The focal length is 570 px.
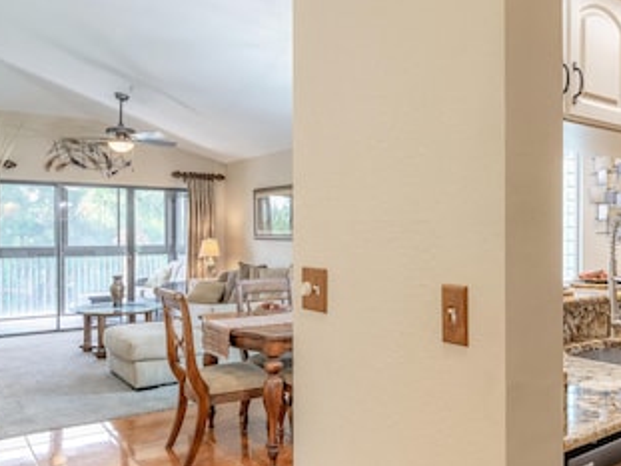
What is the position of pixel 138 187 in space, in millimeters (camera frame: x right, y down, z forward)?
(-2376, -657, 8598)

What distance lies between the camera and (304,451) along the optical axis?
1.53 metres

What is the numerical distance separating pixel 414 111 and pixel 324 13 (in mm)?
463

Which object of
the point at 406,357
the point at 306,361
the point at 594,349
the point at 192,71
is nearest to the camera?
the point at 406,357

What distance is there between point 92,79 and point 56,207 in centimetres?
227

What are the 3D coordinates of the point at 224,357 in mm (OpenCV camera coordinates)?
(-516, 785, 3750)

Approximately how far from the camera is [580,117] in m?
1.57

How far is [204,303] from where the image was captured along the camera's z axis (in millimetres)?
6990

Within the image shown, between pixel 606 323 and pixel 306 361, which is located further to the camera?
pixel 606 323

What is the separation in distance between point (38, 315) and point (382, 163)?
788 centimetres

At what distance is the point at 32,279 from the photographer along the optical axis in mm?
8077

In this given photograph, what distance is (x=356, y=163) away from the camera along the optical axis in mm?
1296

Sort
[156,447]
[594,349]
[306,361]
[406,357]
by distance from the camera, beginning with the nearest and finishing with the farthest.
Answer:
[406,357]
[306,361]
[594,349]
[156,447]

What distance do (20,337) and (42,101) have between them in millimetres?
2978

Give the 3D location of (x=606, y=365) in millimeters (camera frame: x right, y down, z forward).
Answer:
(1001, 445, 1819)

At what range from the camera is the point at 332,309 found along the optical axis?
4.56ft

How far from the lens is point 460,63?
3.30ft

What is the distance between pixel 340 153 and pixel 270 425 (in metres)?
2.29

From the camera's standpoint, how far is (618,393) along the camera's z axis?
56.9 inches

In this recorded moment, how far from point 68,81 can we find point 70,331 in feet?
10.6

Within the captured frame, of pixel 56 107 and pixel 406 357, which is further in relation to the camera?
pixel 56 107

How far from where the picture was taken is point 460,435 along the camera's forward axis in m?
1.01

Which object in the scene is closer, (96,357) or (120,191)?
(96,357)
